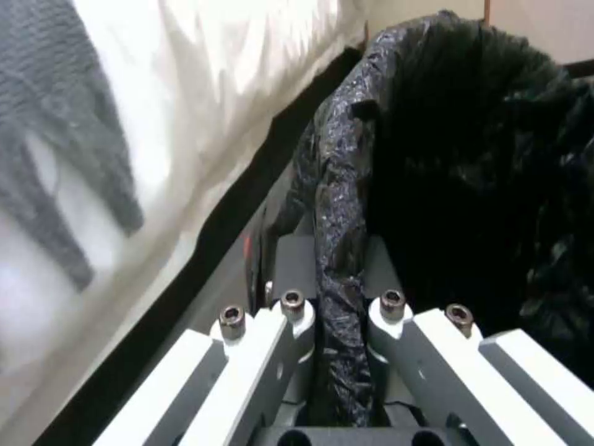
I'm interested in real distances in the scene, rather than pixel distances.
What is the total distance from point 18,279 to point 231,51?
32.8 centimetres

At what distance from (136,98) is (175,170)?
62 millimetres

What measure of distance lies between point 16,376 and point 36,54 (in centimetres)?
17.2

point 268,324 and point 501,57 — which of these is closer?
point 268,324

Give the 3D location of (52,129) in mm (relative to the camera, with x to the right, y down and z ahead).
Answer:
(-184, -54, 226)

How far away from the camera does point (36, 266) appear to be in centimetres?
20.8

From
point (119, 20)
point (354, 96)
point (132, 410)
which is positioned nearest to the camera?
point (132, 410)

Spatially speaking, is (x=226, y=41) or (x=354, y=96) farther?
(x=226, y=41)

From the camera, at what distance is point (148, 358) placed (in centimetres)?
35.0

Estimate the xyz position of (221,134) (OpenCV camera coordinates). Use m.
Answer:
(-0.104, -0.093, 0.413)

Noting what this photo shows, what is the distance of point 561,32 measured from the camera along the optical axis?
1.147m

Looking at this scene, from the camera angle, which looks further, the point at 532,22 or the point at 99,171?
the point at 532,22

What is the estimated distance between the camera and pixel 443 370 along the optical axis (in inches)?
2.81

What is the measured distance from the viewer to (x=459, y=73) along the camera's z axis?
149 millimetres

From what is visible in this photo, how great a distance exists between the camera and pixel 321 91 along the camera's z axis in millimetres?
918

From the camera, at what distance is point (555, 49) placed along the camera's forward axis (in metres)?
1.164

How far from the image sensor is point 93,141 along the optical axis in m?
0.246

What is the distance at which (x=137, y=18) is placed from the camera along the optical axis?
29.6cm

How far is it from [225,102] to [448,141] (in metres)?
0.314

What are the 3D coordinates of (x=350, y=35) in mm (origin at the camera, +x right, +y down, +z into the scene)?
(170, -466, 990)

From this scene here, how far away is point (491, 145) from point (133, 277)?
290 mm

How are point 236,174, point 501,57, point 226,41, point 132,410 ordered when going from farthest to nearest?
point 236,174 > point 226,41 > point 501,57 > point 132,410
